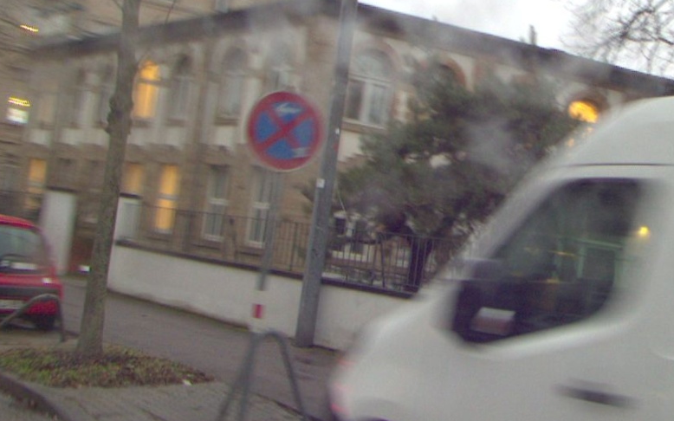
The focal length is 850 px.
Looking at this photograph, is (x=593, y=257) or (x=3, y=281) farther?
(x=3, y=281)

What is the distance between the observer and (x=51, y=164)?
36.7 m

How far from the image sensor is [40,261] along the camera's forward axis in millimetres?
12028

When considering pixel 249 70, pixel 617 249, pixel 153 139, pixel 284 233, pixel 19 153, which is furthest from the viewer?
pixel 19 153

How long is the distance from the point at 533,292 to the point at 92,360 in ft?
19.6

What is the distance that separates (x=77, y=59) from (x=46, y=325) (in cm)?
2583

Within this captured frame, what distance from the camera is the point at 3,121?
48043 mm

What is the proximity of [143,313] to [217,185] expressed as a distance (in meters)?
13.1

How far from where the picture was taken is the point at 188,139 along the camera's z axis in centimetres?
2874

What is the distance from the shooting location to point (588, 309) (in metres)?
3.60

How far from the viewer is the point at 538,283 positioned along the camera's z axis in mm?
3711

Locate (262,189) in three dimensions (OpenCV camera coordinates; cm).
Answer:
(-211, -59, 2595)

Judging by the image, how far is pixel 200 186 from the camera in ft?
91.4

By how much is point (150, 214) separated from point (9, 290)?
61.4 ft

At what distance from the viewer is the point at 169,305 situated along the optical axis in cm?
1607

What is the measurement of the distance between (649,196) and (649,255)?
48cm

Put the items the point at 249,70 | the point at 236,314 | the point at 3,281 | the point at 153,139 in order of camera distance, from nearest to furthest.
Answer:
the point at 3,281 < the point at 236,314 < the point at 249,70 < the point at 153,139

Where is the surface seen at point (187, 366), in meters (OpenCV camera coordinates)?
(-1.54, 1.60, 9.31)

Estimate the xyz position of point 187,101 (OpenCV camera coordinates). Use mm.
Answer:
(-4698, -3375, 28937)

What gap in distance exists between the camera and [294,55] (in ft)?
81.3

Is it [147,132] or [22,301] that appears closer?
[22,301]

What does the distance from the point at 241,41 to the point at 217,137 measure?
292 centimetres

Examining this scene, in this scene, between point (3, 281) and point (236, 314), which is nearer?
point (3, 281)
